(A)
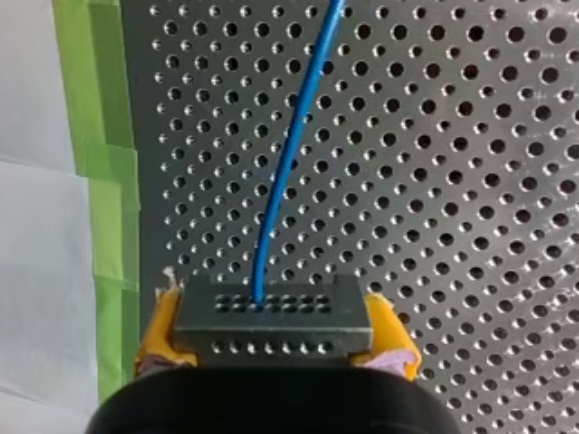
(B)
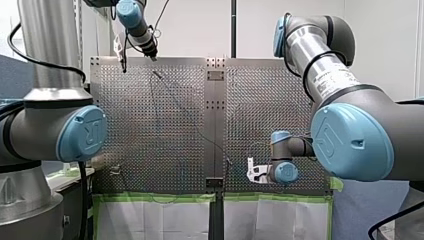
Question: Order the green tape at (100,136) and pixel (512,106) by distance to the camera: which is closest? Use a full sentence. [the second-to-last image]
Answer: Of the green tape at (100,136) and pixel (512,106), the one in front from the camera's view is pixel (512,106).

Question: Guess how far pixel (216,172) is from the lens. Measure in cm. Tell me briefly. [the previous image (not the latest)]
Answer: Looking through the camera, pixel (216,172) is about 37.0 centimetres away.

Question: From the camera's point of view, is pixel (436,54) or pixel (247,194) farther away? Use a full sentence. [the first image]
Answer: Of pixel (247,194) and pixel (436,54), the camera is farther from pixel (247,194).

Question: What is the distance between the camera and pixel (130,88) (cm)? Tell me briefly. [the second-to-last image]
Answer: The distance from the camera to pixel (130,88) is 36.4 centimetres.

